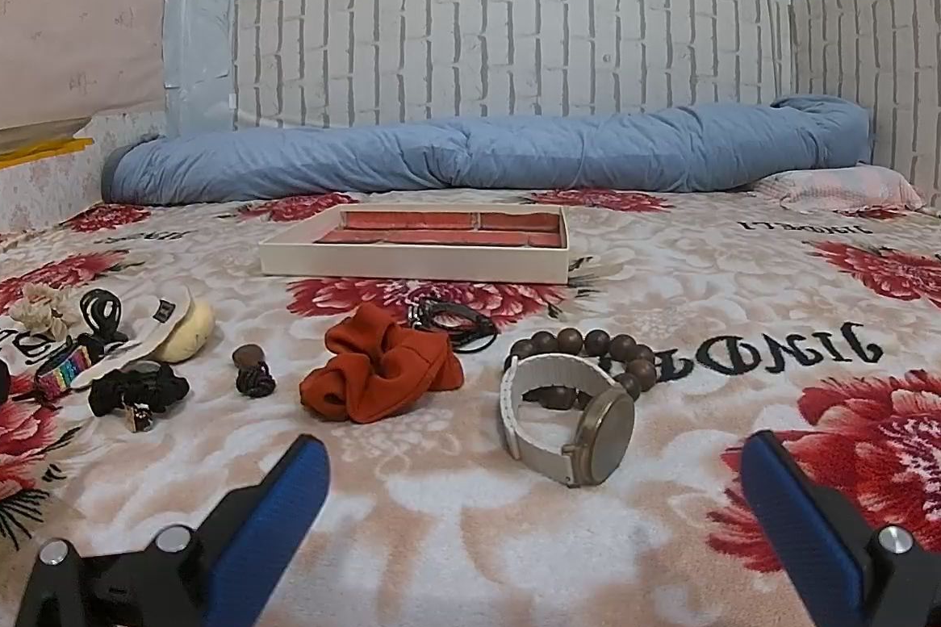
If the arm carries something sideways from the white-strapped watch to the orange scrunchie, which direction does it move across the picture, right or left?
left
To shift the view from the orange scrunchie toward the white-strapped watch, should the camera pan right or left?
right
